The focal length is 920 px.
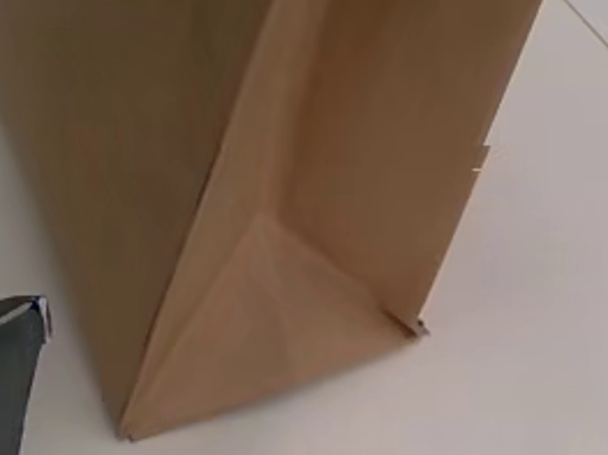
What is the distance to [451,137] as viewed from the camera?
0.656 ft

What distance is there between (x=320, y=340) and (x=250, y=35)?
9.6cm

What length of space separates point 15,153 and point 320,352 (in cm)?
11.2

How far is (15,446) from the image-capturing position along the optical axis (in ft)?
0.311

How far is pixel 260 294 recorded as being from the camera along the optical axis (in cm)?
22.5

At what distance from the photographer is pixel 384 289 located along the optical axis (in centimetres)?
24.2

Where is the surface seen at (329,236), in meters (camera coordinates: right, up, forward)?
(0.006, -0.002, 0.231)

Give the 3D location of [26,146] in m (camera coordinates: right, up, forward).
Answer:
(-0.079, 0.023, 0.260)

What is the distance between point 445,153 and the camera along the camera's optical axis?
204mm

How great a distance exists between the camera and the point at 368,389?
9.73 inches

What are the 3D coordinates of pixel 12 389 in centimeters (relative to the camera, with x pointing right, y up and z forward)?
(-2.9, -1.6, 9.2)

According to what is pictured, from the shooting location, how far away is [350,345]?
0.242 m

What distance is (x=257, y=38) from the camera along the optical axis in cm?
16.5

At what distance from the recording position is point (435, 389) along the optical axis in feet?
0.829

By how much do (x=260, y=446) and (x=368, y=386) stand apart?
0.037 m

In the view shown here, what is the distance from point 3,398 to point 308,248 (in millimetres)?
150
